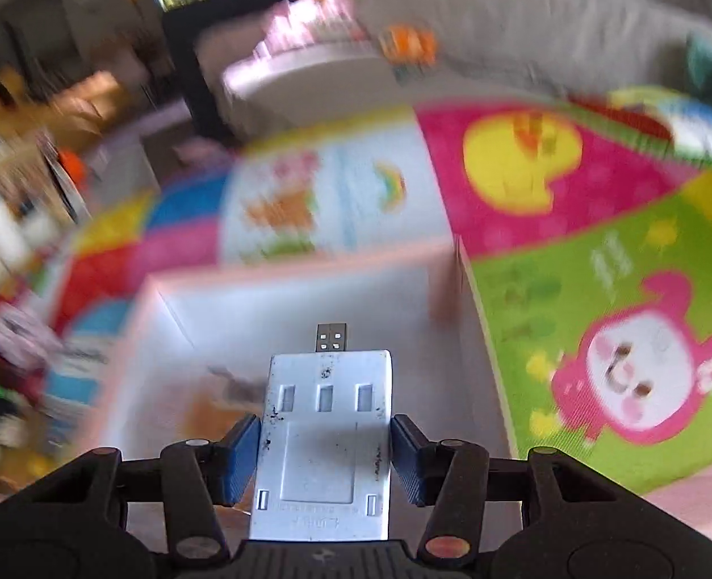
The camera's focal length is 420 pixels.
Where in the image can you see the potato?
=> I can't tell, because I don't see any potato.
Estimate depth: the pink box seen at 158,303. Use m.
=> 0.24 metres
